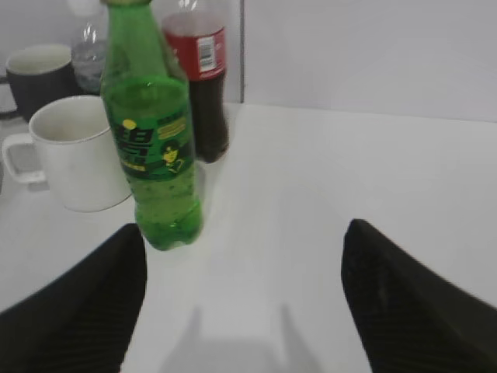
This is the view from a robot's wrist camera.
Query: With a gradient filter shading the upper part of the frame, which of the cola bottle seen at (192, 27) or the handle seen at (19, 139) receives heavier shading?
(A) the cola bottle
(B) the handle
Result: (A) the cola bottle
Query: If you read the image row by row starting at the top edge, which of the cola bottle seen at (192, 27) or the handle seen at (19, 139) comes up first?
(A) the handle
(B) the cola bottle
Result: (B) the cola bottle
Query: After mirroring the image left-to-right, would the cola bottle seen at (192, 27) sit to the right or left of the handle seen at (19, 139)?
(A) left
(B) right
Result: (A) left
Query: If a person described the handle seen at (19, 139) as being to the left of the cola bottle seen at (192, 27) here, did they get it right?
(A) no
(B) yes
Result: (B) yes
